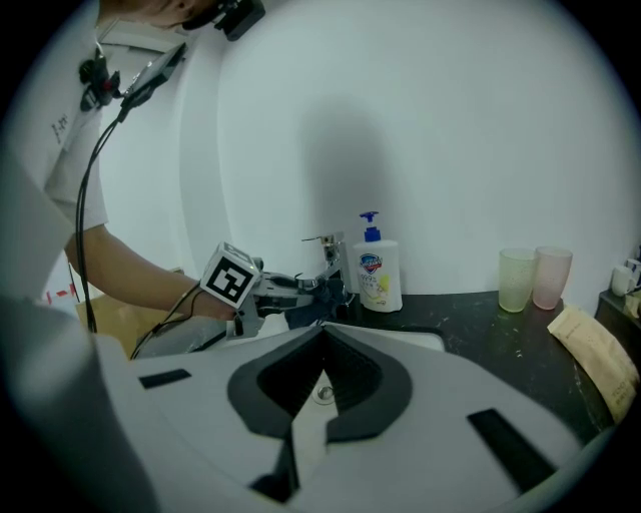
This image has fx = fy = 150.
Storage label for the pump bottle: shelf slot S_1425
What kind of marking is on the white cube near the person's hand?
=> A black-and-white square code pattern
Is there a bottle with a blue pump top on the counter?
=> Yes, there is.
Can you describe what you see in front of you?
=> A person wearing gear reaches a gripper device toward a sink faucet, with a pump bottle, two cups and a beige packet on a dark countertop against a pale wall.
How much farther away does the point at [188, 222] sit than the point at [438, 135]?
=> About 0.269m.
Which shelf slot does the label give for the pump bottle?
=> The label says the pump bottle goes in shelf slot S_1425.
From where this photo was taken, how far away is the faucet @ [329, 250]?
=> About 0.335m.
